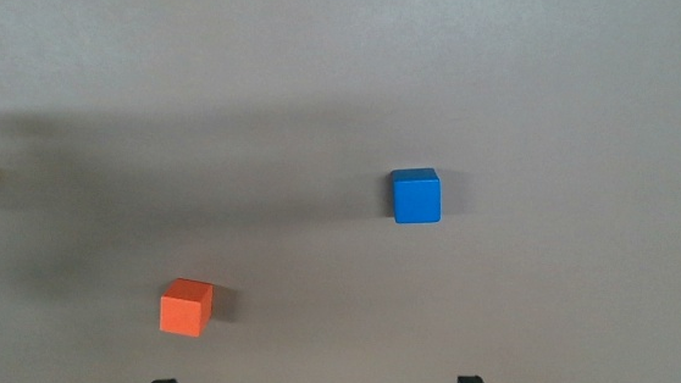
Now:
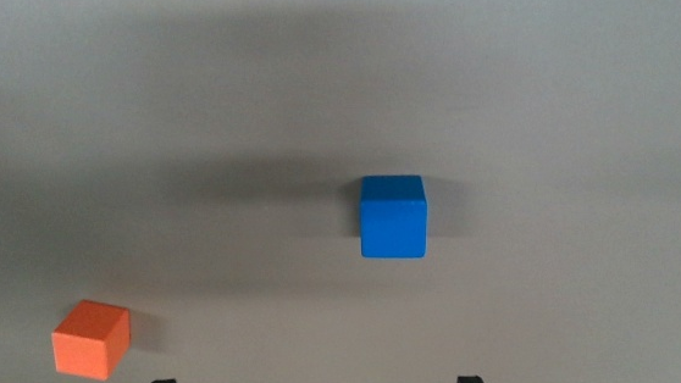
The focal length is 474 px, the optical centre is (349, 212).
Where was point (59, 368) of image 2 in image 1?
[162, 328]
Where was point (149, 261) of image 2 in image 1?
[232, 243]
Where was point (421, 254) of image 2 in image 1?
[438, 219]
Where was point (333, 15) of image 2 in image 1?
[371, 60]
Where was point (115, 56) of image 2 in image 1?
[222, 91]
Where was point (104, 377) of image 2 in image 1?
[196, 335]
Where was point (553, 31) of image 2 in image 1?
[516, 65]
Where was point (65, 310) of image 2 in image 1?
[164, 286]
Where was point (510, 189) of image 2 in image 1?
[497, 176]
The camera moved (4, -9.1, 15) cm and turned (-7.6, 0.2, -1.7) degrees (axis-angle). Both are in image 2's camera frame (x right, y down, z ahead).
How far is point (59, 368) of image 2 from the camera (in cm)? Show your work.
In image 1: (162, 328)
Lens distortion: small
With the camera's turn undone = (162, 328) rotated by (7.6, -0.2, 1.7) degrees = (162, 258)
Shift in y = 258 - 368 = -110 px
Pixels from centre = 258 - 212 = 46 px
Depth = (focal length · move down - pixels from centre · move ahead) / shift = (474 · (-9.1) - 46 · 15) / (-110) = (-4313.4 - 690) / (-110) = -5003.4 / (-110) = 45.5 cm
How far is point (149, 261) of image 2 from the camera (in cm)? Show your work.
In image 1: (232, 243)
Lens distortion: small
With the camera's turn undone = (232, 243) rotated by (7.6, -0.2, 1.7) degrees = (230, 177)
Shift in y = 177 - 261 = -84 px
Pixels from centre = 177 - 212 = -35 px
Depth = (focal length · move down - pixels from centre · move ahead) / shift = (474 · (-9.1) - (-35) · 15) / (-84) = (-4313.4 - (-525)) / (-84) = -3788.4 / (-84) = 45.1 cm
